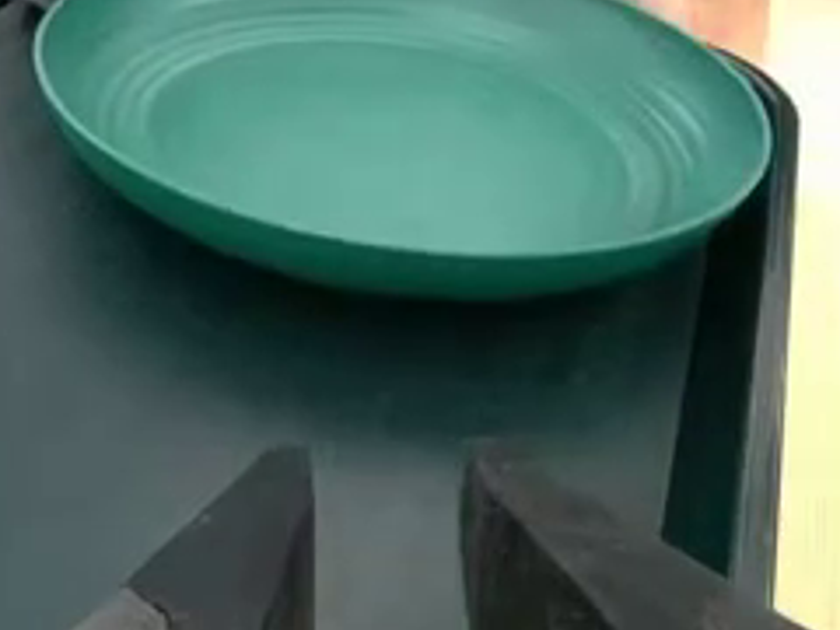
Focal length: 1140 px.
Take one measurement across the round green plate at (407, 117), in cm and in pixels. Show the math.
True size ≈ 23.7 cm
Opposite edges: (42, 84), (767, 156)
Size in the image = √((767 - 42)² + (156 - 84)²) = 729 px
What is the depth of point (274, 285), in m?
0.345
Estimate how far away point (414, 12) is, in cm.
48.6
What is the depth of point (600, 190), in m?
0.394
